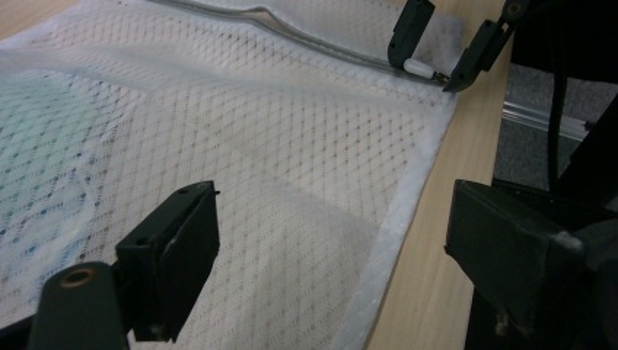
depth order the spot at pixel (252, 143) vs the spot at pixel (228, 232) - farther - The spot at pixel (252, 143)
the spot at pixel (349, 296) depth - 13.7 centimeters
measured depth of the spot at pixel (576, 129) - 104.9 centimeters
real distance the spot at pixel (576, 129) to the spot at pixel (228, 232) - 130.8 centimeters
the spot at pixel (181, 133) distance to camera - 17.8 centimeters
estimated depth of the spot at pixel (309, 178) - 16.8 centimeters
